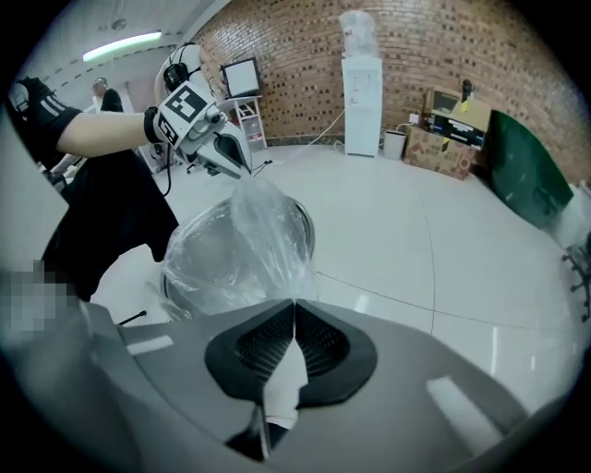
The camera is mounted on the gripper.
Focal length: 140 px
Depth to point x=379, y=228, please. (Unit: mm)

approx. 533 mm

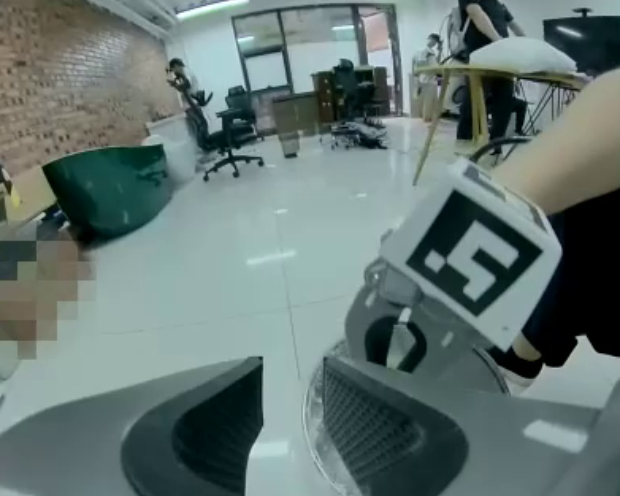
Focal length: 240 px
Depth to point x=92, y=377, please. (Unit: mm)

approx. 556 mm

